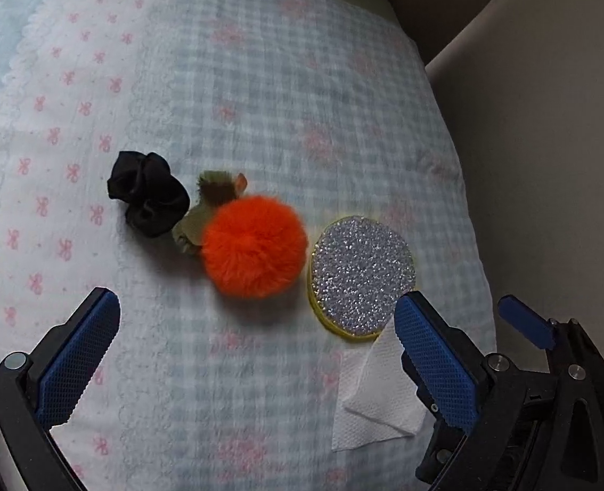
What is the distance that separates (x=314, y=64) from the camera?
1.077ft

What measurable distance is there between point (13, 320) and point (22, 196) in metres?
0.097

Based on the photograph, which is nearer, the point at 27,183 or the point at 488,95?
the point at 27,183

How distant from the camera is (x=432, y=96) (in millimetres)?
411

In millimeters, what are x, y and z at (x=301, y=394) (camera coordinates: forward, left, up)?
(247, -2, -121)

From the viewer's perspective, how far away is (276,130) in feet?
0.945

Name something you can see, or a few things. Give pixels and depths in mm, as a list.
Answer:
- round glitter sponge (360,278): 278 mm
- checked bedspread (259,86): 290 mm
- folded white tissue (376,398): 263 mm
- olive scrunchie (200,222): 208 mm
- orange pompom (254,246): 198 mm
- black scrunchie (148,193): 190 mm

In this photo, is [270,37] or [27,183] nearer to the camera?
[27,183]

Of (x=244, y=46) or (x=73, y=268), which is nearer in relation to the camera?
(x=73, y=268)

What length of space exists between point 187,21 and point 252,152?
6.77 inches

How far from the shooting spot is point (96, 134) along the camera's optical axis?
21.6 cm

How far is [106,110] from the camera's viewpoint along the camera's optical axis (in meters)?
0.222

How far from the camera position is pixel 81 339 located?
0.076 meters

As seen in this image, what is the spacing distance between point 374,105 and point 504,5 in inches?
15.47

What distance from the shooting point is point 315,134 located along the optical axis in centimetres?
30.5

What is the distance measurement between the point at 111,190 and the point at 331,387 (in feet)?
0.744

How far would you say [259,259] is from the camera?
199 mm

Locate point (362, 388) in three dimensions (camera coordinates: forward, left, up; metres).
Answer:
(0.260, -0.054, -0.124)
